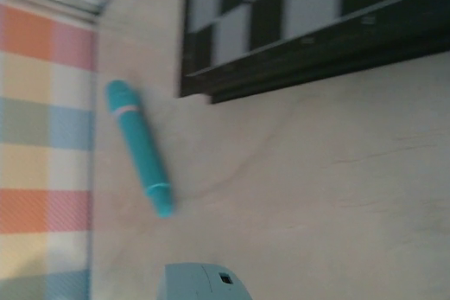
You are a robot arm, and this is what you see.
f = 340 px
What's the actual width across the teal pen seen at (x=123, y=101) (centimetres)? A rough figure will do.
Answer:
3 centimetres
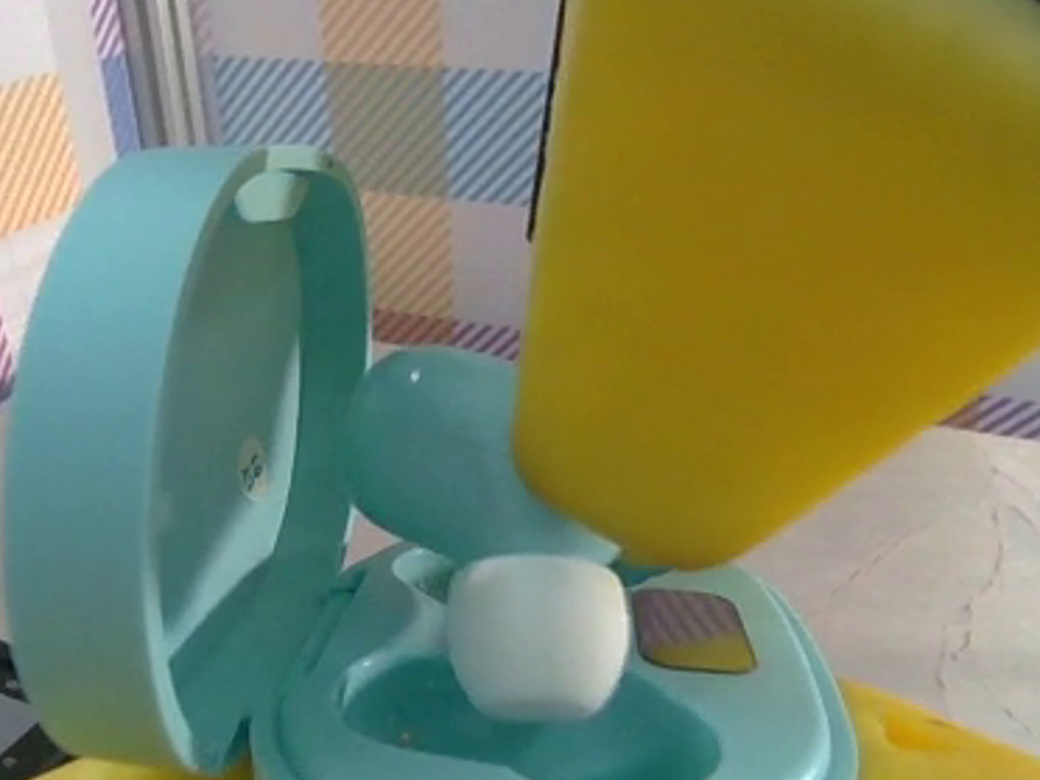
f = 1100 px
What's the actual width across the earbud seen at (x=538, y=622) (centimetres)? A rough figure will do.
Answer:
1 centimetre
